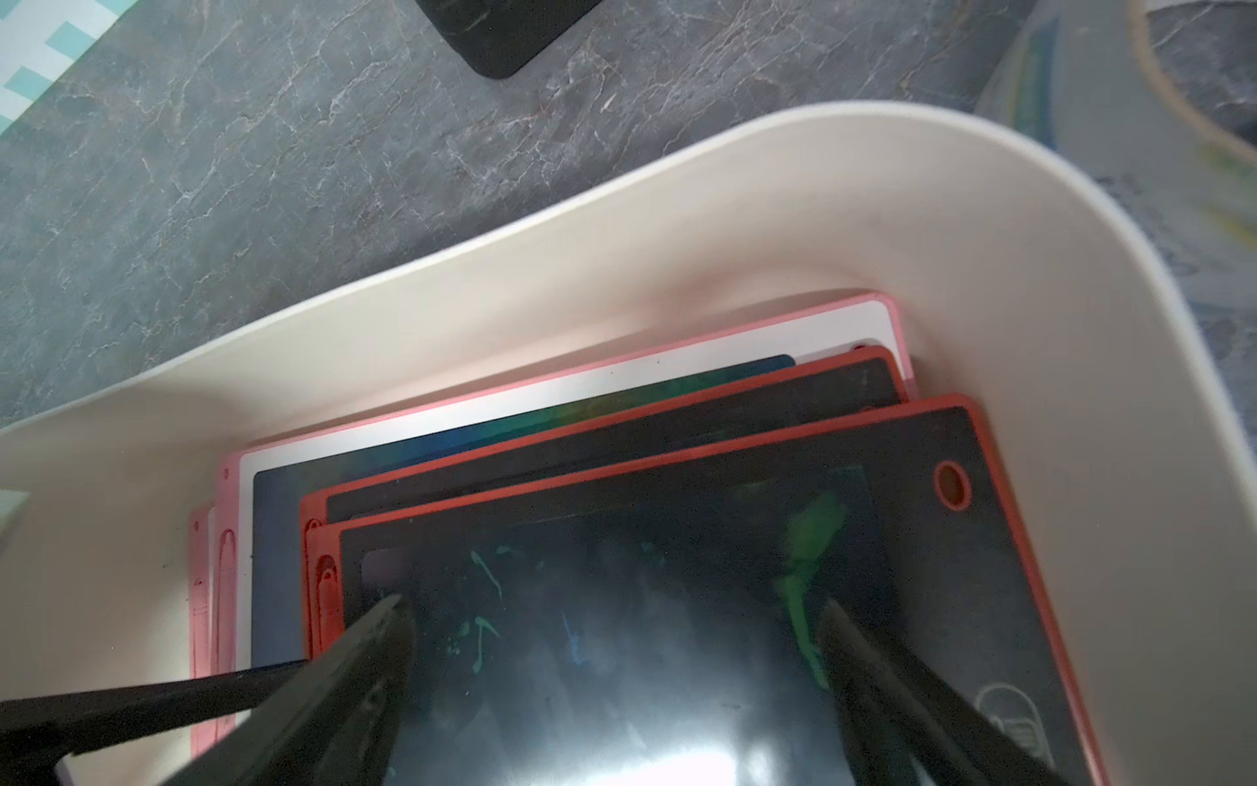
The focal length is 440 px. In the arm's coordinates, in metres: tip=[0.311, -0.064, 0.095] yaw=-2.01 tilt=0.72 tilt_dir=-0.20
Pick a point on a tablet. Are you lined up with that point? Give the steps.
Tablet: at (268, 476)
Going straight down, the gripper lands at: (654, 587)
Offset right in the image ≈ -0.179 m
Offset up in the image ≈ 0.034 m
Image right, in the arm's axes = (cos(yaw), sin(yaw)) = (cos(-2.01), sin(-2.01)) = (-0.425, -0.905)
Image up, in the arm's axes = (-sin(yaw), cos(yaw)) = (0.905, -0.425)
Move = offset right × image right + offset up × image up = -0.179 × (-0.425, -0.905) + 0.034 × (0.905, -0.425) = (0.107, 0.148) m
Goal = tip + move = (0.311, -0.064) + (0.107, 0.148) = (0.418, 0.084) m
Distance to move = √(0.107² + 0.148²) = 0.183 m
Lined up (within 0.02 m)? 0.183 ≥ 0.02, so no
